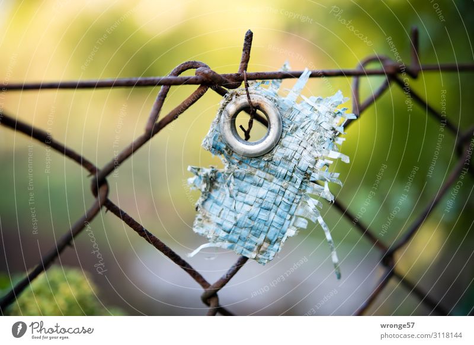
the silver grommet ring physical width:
2.1cm.
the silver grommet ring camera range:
20.0cm.
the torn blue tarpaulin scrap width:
6.2cm.
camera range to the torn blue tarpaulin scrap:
20.7cm.
